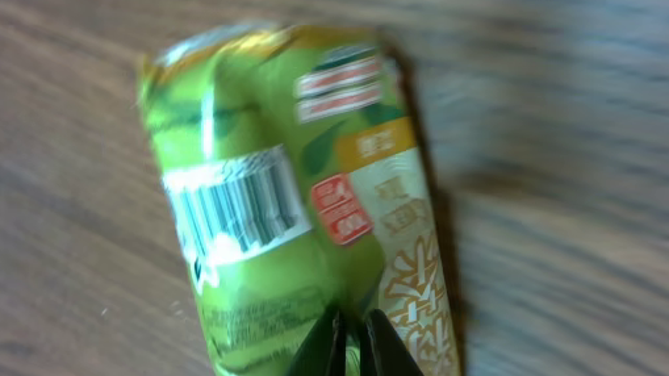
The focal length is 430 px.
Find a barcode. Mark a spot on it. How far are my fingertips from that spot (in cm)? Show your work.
Where the fingertips would meet: at (348, 332), depth ~ 9.5 cm
Barcode: at (238, 211), depth ~ 9.0 cm
Ahead = object depth - fingertip depth = 9.0 - 9.5 = -0.5 cm
Right of the fingertips ~ -2.3 cm
Down from the fingertips ~ -2.7 cm
Distance = sqrt(ahead**2 + right**2 + down**2) = sqrt((-0.5)**2 + (-2.3)**2 + (-2.7)**2) = 3.6 cm
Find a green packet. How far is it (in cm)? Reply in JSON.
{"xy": [270, 100], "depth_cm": 9.1}
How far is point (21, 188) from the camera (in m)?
0.193
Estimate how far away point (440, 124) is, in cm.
12.3
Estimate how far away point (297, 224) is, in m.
0.094
